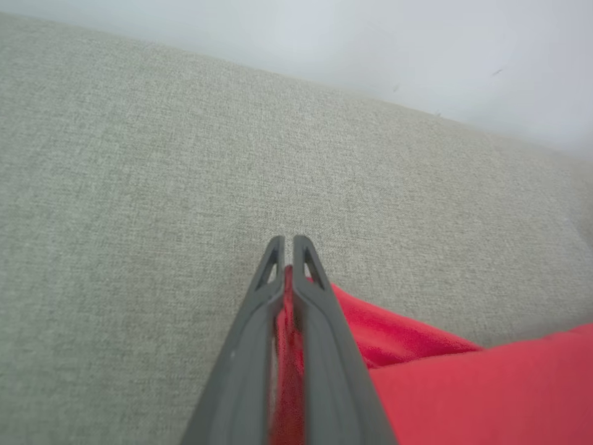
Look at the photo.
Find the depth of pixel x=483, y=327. Roughly 150 mm.
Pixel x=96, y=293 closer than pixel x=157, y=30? Yes.
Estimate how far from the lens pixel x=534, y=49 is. Roughly 354 mm.
